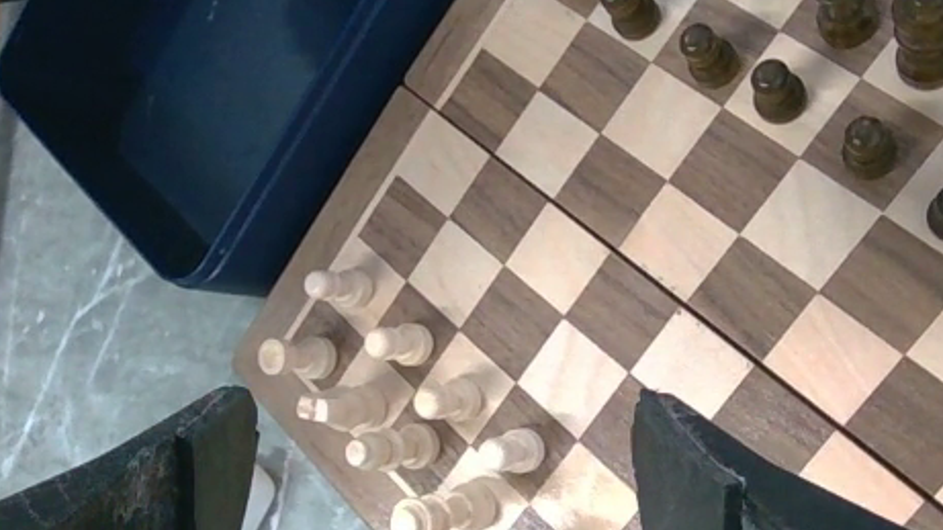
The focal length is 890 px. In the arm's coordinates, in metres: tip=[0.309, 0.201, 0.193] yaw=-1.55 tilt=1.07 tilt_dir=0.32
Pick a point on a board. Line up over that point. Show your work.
Board: pixel (631, 240)
Spot straight below the gripper: (695, 413)
Error right in the image ≈ -0.020 m
Error up in the image ≈ 0.058 m
Image right, in the arm's axes = (cos(yaw), sin(yaw)) = (cos(-1.55), sin(-1.55)) = (0.021, -1.000)
Image up, in the arm's axes = (-sin(yaw), cos(yaw)) = (1.000, 0.021)
Move = error right × image right + error up × image up = -0.020 × (0.021, -1.000) + 0.058 × (1.000, 0.021) = (0.058, 0.021) m
New position = tip + move = (0.309, 0.201) + (0.058, 0.021) = (0.367, 0.222) m
Distance to move = √(0.058² + 0.021²) = 0.062 m
Already lined up (within 0.02 m)? 0.062 ≥ 0.02, so no
